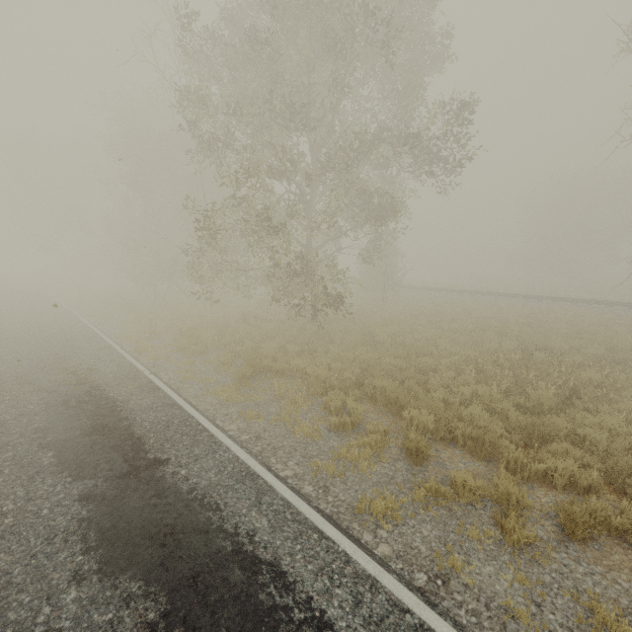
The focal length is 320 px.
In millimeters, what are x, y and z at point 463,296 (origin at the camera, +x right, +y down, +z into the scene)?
(12877, -1680, 27562)

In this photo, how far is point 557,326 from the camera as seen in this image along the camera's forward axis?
1667cm

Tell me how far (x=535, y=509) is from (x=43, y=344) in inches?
629

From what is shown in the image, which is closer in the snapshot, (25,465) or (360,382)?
(25,465)

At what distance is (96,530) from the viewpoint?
407 centimetres

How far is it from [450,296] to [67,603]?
28820mm

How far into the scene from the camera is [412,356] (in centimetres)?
1048

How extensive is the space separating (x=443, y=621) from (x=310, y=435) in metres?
3.79

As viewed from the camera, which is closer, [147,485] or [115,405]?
[147,485]

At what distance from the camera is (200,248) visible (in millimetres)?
14766

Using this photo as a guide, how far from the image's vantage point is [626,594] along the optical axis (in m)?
3.63

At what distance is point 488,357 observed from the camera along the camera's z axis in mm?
10602

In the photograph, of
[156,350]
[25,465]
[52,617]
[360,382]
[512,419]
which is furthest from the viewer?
[156,350]

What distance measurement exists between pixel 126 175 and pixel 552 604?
1117 inches

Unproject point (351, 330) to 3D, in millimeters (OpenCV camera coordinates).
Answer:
(1785, 729, 16094)

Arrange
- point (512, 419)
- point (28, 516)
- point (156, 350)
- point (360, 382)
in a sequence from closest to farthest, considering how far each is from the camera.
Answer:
point (28, 516) < point (512, 419) < point (360, 382) < point (156, 350)

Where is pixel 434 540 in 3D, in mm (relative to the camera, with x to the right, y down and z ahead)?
(1603, 3052, 4293)

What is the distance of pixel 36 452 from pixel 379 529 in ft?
19.8

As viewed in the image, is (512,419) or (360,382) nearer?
(512,419)

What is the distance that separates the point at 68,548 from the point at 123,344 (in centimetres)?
1083

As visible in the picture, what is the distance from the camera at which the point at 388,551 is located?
161 inches
